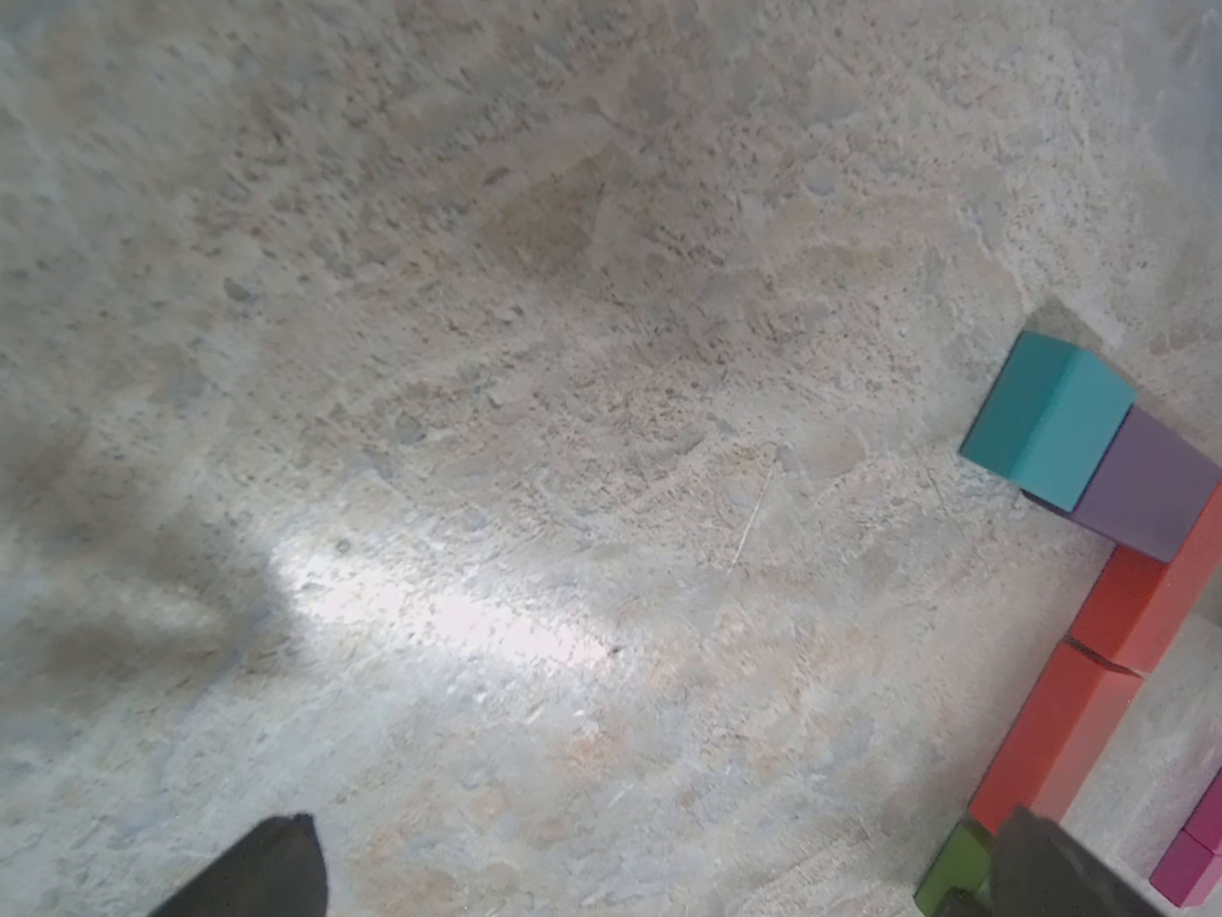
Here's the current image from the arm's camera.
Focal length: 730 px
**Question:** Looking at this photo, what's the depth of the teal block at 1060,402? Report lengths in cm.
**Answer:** approximately 15.4 cm

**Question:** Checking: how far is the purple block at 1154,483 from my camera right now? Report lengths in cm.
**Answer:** approximately 18.3 cm

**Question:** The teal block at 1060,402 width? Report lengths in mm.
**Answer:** approximately 30 mm

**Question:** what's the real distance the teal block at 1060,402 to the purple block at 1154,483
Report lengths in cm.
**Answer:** approximately 5.3 cm

